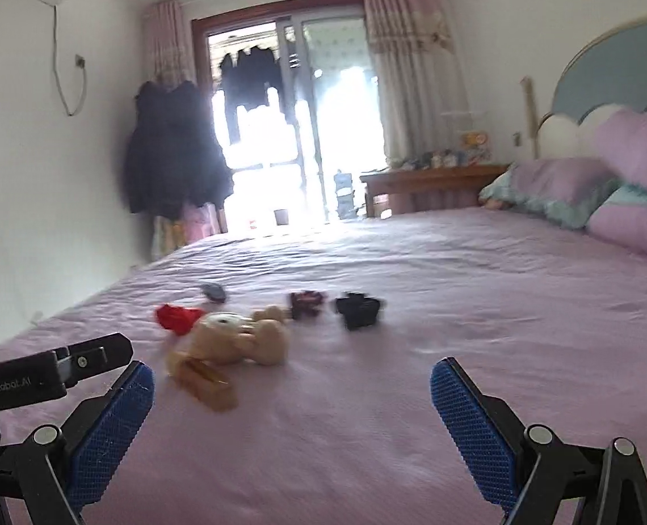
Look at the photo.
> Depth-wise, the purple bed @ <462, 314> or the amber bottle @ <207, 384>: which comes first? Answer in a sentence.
Weighing the purple bed @ <462, 314> against the amber bottle @ <207, 384> for camera distance, the nearer is the amber bottle.
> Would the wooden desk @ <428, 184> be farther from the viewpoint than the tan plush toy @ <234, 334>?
Yes.
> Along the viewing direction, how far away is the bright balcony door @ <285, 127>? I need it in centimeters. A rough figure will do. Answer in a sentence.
Seen from the camera, the bright balcony door @ <285, 127> lies at a depth of 281 cm.
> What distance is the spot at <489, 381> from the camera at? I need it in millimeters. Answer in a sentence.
The spot at <489, 381> is at a depth of 321 mm.
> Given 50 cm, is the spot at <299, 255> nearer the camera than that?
No.
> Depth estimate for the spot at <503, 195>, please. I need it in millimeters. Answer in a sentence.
The spot at <503, 195> is at a depth of 1417 mm.
